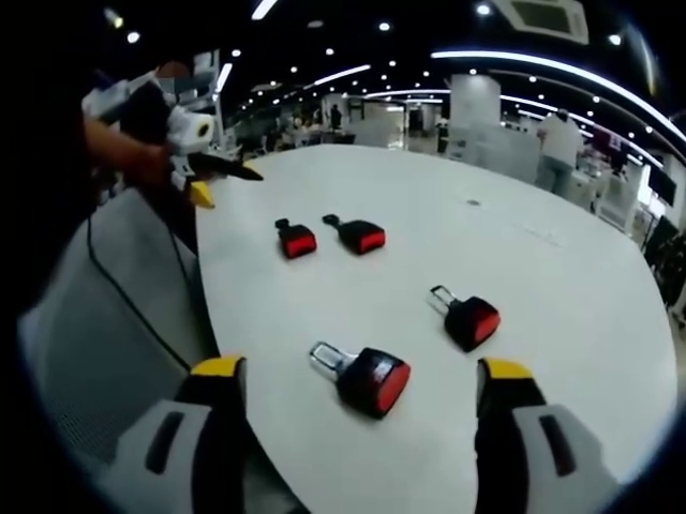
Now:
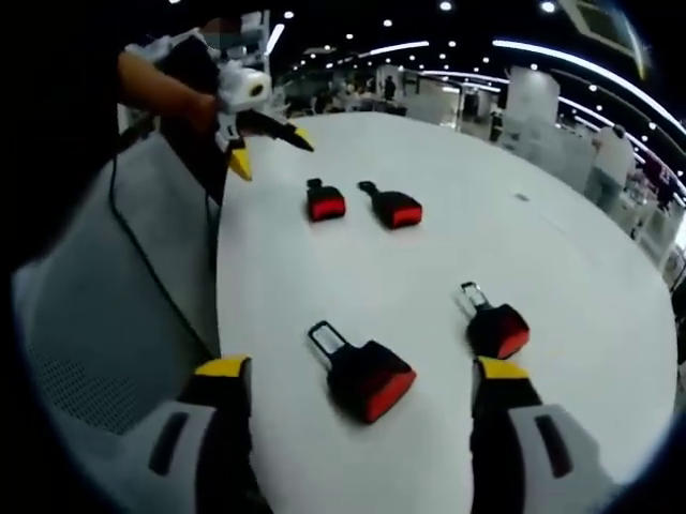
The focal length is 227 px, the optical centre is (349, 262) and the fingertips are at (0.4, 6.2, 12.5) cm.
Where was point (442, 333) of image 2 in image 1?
[422, 330]
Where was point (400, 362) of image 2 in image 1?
[395, 360]
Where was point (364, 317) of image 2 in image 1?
[351, 330]
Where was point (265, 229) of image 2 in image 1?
[246, 272]
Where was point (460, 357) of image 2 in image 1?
[443, 347]
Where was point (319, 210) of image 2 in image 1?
[293, 248]
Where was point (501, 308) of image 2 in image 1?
[469, 301]
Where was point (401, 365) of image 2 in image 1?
[396, 362]
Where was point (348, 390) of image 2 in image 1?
[355, 393]
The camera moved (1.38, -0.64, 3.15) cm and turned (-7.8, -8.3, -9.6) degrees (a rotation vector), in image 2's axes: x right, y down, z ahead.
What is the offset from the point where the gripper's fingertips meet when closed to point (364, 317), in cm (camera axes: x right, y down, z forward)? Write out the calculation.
Match in image 1: (351, 330)
Lens distortion: too large to triangulate
Depth ≈ 19.9 cm
Right of the camera = (x - centre x) * depth / focal length = (364 - 349) * 19.9 / 227 = 1.3 cm
Down from the camera = (y - centre y) * depth / focal length = (317 - 262) * 19.9 / 227 = 4.8 cm
From the fingertips = (right, down, depth) - fingertips = (1.3, 4.8, 19.9) - (0.4, 6.2, 12.5) = (0.9, -1.4, 7.4) cm
Between the fingers? no
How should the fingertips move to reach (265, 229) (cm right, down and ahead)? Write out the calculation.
Match in image 1: (246, 272)
Lens distortion: too large to triangulate
Depth ≈ 30.4 cm
Right of the camera ≈ -11.9 cm
Down from the camera ≈ -4.7 cm
From the fingertips = (right, down, depth) - fingertips = (-11.9, -4.7, 30.4) - (0.4, 6.2, 12.5) = (-12.3, -10.9, 17.9) cm
Between the fingers? no
